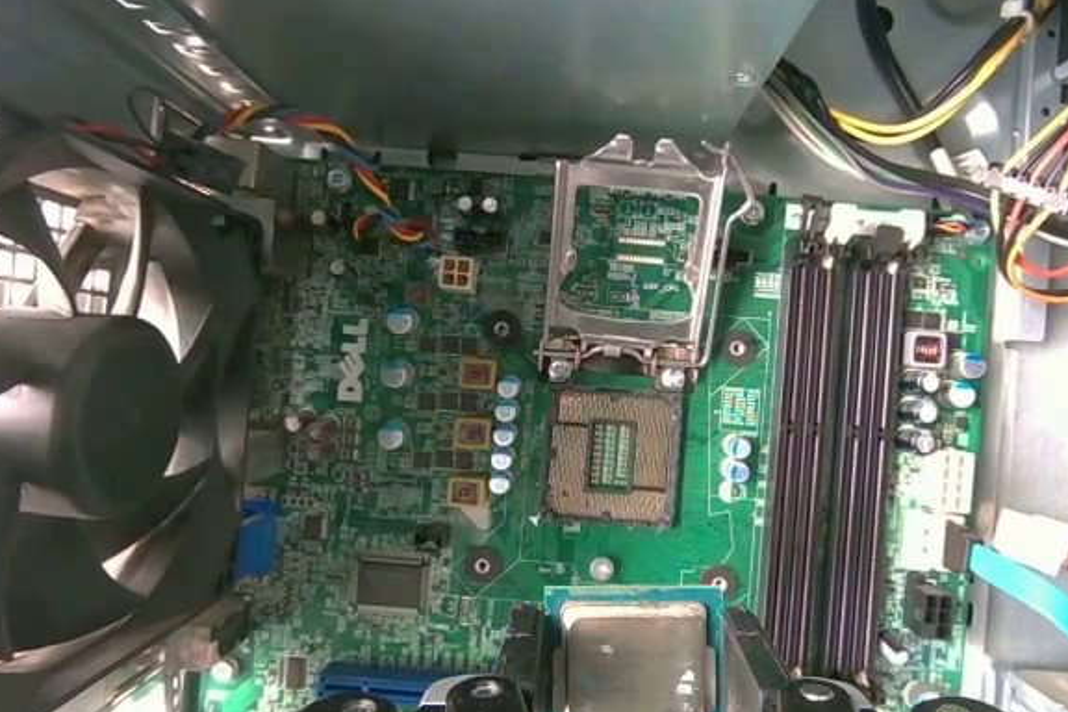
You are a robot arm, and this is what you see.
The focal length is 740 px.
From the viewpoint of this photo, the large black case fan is 12 cm away.
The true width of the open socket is 4 cm.
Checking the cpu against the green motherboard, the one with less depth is the cpu.
